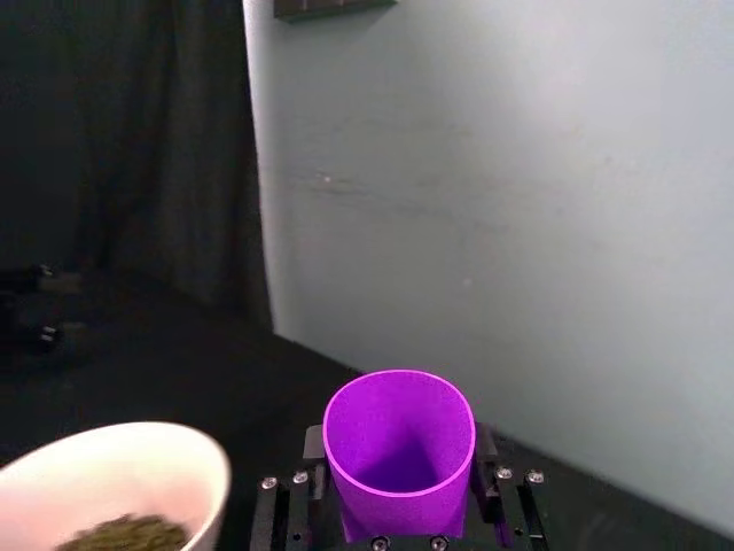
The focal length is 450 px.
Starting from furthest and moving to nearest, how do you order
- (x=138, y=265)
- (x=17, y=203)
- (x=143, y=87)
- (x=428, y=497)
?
(x=138, y=265) > (x=143, y=87) > (x=17, y=203) > (x=428, y=497)

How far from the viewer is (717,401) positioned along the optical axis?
1.837 ft

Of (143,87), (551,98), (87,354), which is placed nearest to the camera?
(87,354)

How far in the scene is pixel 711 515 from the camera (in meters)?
0.595

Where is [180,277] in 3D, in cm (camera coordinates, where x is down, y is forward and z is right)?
(0.2, 95.2, -39.2)

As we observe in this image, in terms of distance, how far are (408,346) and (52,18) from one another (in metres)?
0.802

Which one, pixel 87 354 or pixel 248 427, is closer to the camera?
pixel 248 427

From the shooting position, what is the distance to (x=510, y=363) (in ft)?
2.380

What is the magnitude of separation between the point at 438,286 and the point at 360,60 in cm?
41.5

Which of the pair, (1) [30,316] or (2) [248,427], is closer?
(2) [248,427]

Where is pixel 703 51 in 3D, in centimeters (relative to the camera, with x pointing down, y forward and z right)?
(-25.0, 49.8, 37.5)

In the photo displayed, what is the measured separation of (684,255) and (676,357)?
0.439 feet

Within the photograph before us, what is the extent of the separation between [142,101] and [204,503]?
78.6cm

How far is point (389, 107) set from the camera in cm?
76.5

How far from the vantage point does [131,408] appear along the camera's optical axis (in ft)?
1.463

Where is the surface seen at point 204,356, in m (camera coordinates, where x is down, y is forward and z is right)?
(0.097, 0.547, -0.196)

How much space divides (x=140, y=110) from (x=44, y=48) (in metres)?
0.160

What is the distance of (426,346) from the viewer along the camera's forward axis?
824mm

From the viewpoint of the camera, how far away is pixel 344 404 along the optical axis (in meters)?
0.161

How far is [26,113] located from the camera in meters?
0.716

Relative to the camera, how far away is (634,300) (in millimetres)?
593

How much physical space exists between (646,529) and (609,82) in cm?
49.7

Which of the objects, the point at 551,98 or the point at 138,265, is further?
the point at 138,265
